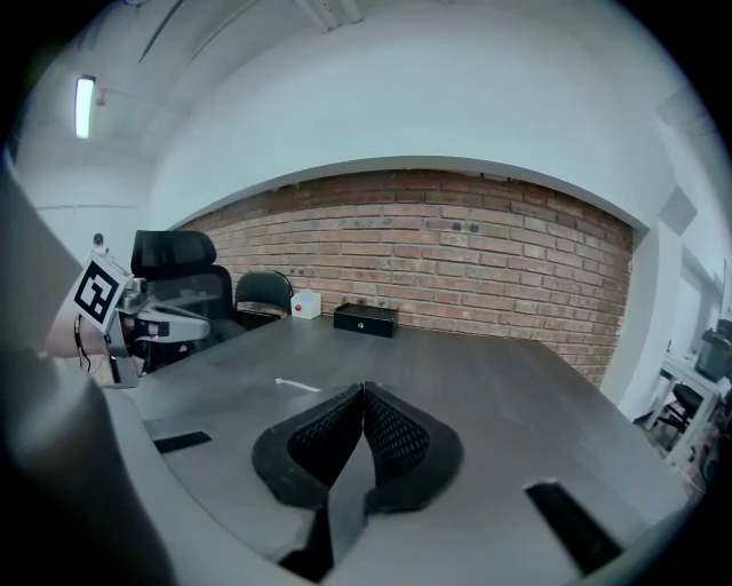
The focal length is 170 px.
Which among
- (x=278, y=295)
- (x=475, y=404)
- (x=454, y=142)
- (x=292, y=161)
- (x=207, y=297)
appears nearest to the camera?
(x=475, y=404)

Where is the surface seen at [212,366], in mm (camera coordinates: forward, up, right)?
(357, -197, -421)

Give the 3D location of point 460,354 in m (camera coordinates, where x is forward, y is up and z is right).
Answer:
(0.517, -0.198, 0.313)

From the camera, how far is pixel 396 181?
676mm

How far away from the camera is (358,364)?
0.460 metres

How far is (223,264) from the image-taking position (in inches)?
42.56

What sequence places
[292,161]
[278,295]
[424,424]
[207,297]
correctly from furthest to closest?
[278,295], [292,161], [207,297], [424,424]

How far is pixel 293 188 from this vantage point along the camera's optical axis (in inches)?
32.28

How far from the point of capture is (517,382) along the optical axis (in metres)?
0.346

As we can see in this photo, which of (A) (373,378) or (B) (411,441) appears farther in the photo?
(A) (373,378)

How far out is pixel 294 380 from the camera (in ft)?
1.214

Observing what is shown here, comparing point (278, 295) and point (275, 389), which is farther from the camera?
point (278, 295)

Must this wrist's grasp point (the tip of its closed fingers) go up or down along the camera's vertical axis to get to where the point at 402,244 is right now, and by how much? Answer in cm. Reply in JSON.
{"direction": "up", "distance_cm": 26.9}

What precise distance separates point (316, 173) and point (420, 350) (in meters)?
0.857

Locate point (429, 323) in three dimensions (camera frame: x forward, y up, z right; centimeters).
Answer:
(73.1, -12.7, 27.8)

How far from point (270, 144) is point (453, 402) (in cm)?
128.1

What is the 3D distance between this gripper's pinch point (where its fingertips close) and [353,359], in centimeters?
40.1

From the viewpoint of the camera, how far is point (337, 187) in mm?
752

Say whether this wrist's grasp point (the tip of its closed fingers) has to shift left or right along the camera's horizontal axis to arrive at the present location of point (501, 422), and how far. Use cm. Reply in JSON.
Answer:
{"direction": "right", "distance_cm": 27.2}

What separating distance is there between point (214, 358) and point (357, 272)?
2.093 ft

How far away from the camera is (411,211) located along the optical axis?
26.86 inches

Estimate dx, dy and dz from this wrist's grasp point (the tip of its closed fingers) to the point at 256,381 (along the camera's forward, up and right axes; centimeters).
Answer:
(23.7, -15.3, -25.3)

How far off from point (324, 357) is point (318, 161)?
767 millimetres

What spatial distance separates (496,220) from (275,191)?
1151mm

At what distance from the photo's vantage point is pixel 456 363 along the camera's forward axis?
1.530 feet

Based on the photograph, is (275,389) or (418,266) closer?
(275,389)

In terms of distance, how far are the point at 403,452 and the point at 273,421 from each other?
30.2 cm
